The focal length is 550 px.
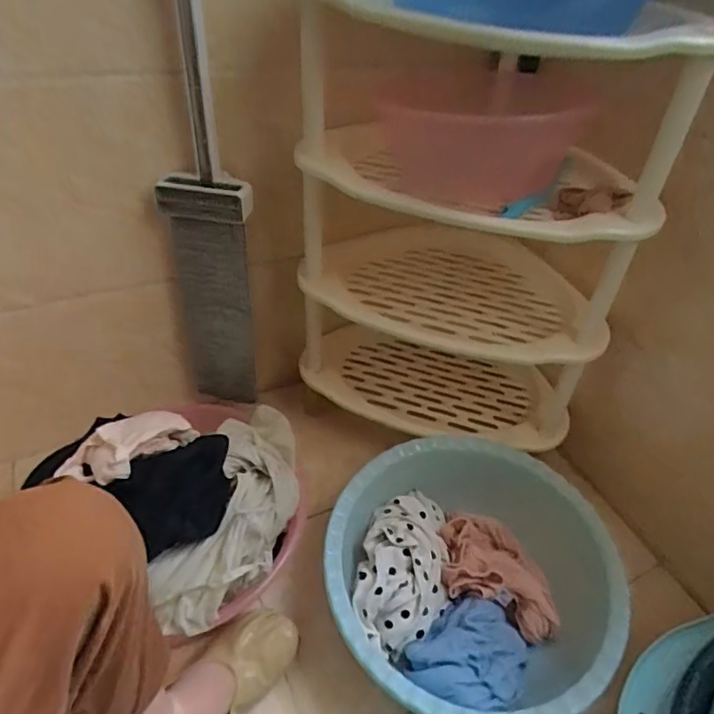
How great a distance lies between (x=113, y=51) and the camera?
58.9 cm

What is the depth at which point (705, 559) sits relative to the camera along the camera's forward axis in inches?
31.45

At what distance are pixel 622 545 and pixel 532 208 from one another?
0.589 m

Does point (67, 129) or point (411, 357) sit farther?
point (411, 357)

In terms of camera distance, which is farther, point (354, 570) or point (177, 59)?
point (354, 570)

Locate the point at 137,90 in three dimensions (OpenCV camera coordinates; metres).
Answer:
(-0.267, -0.324, 0.664)

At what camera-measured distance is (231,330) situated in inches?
35.91

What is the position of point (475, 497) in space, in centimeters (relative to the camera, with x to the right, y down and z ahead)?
(18.7, 21.9, 87.0)

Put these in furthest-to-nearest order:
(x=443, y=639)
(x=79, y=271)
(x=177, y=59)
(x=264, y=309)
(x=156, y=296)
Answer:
(x=264, y=309) → (x=156, y=296) → (x=79, y=271) → (x=443, y=639) → (x=177, y=59)

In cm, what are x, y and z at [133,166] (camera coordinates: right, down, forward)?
(-28.3, -24.3, 69.9)

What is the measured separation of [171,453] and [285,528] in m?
0.186

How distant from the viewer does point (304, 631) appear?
0.753 meters

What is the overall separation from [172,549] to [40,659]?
329mm

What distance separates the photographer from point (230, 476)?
703 mm

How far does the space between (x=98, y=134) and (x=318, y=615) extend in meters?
0.674

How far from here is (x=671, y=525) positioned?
0.848 metres

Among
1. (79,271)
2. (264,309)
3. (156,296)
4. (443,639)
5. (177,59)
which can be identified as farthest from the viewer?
(264,309)

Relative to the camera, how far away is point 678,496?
84.1cm

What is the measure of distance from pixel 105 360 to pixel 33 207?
0.273 m

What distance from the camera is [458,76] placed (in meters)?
0.771

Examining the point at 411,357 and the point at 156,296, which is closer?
the point at 156,296

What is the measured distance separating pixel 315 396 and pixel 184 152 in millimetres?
468

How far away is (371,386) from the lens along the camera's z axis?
1.020 m
